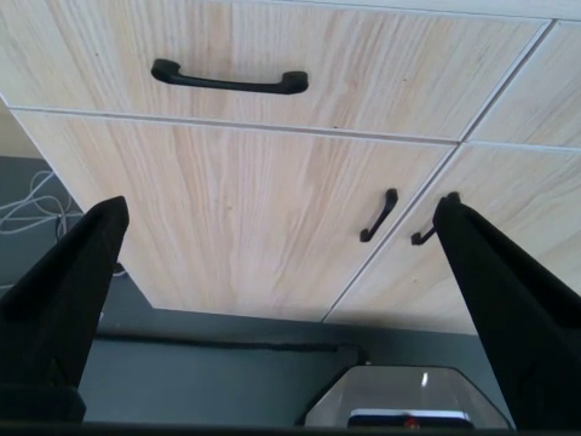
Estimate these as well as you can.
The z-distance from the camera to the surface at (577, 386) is 0.08 m.
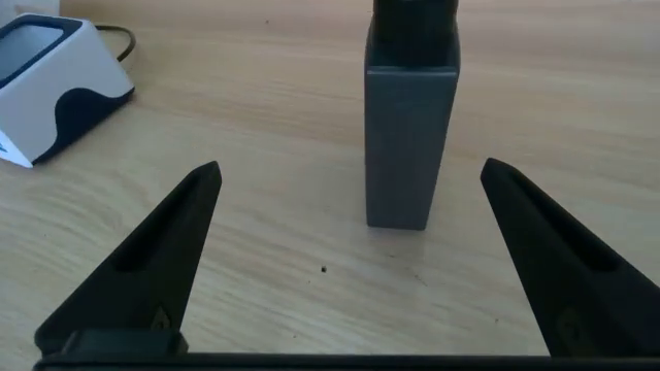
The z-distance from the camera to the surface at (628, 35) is 0.33 m.
